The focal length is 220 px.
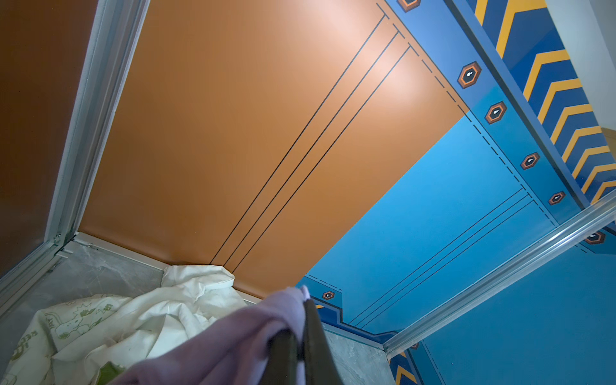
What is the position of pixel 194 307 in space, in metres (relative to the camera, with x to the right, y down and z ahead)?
(-0.237, 0.249, 0.481)

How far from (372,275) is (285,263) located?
0.305 m

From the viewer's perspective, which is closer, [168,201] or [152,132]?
[152,132]

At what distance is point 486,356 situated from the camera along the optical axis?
2.348 ft

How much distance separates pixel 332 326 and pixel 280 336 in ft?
2.921

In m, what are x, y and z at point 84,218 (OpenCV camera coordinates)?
(-0.527, 0.068, 0.525)

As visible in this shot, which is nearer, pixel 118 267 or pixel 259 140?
pixel 259 140

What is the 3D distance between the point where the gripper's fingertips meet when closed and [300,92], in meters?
0.406

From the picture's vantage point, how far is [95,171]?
1.535ft

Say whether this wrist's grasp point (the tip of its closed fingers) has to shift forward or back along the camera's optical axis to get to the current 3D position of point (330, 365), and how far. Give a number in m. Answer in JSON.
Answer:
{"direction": "back", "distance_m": 0.033}

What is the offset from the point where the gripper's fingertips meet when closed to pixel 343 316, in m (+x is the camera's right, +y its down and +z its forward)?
(0.167, 0.417, 0.747)

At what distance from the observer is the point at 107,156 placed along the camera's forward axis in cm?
45.7

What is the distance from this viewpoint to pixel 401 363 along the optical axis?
2.978 feet

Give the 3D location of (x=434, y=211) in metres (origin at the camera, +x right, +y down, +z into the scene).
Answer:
(0.384, 0.062, 0.617)

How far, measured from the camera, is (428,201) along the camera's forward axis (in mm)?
598

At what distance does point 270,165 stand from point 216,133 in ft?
0.423

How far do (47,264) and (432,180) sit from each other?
35.51 inches

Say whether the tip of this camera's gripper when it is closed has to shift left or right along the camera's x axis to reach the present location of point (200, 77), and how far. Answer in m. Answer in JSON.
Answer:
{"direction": "left", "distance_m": 0.185}

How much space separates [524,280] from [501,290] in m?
0.072

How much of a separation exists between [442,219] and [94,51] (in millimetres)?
847

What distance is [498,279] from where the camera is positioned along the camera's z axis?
754mm

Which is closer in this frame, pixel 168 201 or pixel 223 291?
pixel 168 201

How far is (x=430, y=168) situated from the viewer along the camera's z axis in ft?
1.787

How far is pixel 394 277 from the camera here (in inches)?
29.64

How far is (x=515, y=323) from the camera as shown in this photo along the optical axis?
69.3 cm
